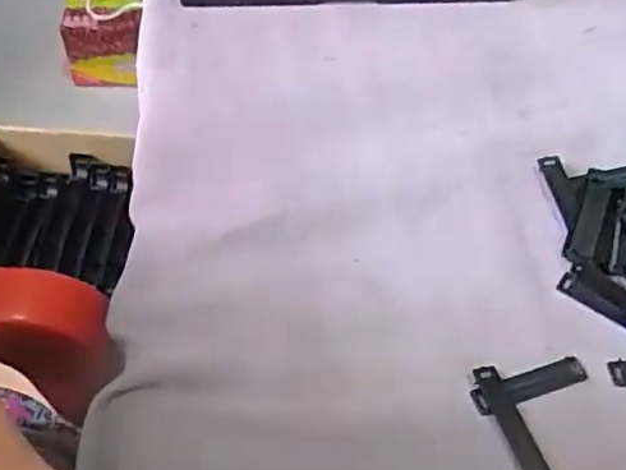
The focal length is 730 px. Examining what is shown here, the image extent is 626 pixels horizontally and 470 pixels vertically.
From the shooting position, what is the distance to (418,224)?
1.102ft

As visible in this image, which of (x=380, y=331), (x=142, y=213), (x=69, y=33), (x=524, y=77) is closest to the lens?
(x=380, y=331)

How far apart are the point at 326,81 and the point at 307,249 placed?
11.0 centimetres

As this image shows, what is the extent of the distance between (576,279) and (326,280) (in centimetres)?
10.7

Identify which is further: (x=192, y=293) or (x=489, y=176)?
(x=489, y=176)

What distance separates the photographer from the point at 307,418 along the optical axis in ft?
0.923

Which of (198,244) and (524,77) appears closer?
(198,244)

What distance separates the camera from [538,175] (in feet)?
1.133

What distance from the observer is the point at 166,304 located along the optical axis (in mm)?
307

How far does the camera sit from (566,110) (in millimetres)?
367

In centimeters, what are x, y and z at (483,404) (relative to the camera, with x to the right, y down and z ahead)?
(6.5, 6.4, 28.5)

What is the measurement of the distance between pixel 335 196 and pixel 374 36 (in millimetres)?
123

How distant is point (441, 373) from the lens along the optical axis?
295 mm

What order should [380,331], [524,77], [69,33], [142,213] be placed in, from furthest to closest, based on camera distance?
[69,33], [524,77], [142,213], [380,331]

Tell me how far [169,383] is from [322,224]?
0.100 metres

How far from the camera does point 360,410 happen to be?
0.933ft

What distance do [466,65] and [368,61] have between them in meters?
0.053

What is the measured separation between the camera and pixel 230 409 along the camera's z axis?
10.96 inches

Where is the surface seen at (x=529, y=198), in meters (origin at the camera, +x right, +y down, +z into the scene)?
(0.100, -0.017, 0.340)

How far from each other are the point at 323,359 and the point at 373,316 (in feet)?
0.098

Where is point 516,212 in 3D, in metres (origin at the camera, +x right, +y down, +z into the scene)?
(0.093, -0.010, 0.336)

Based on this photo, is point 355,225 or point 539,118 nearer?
point 355,225

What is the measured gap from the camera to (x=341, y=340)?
0.301m
